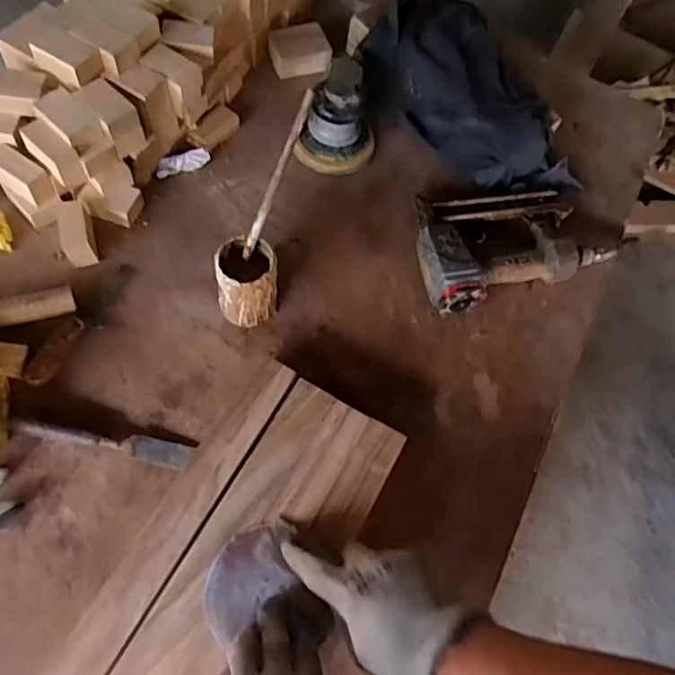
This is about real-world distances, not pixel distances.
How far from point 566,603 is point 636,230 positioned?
1101 millimetres

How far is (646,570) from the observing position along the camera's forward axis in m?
1.364

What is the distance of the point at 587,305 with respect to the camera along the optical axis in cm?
75.0

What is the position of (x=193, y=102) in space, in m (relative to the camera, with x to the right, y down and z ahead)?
(-0.177, -0.289, 0.716)

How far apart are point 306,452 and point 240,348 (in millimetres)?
160

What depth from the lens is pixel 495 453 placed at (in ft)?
2.070

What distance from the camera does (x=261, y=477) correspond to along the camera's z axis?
22.08 inches

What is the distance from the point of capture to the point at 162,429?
24.16 inches

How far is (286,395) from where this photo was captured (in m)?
0.602

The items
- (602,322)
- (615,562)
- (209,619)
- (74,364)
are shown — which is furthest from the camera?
(602,322)

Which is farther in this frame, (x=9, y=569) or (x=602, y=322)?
(x=602, y=322)

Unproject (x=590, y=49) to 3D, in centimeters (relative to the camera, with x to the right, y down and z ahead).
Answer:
(62.8, -71.5, 144.6)

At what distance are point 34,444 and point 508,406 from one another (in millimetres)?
505

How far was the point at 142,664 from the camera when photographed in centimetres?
48.3

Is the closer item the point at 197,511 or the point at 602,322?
the point at 197,511

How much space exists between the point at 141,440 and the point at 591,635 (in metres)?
1.149

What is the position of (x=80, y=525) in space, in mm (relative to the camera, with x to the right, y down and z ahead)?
(-248, 181, 562)

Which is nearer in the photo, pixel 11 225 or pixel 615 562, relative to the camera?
pixel 11 225

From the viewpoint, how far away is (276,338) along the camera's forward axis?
26.40 inches

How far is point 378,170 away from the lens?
2.598 feet

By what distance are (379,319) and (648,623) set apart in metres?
1.120

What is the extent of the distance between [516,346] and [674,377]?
1173 mm

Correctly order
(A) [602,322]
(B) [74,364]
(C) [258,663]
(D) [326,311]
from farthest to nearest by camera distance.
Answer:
(A) [602,322] > (D) [326,311] > (B) [74,364] > (C) [258,663]
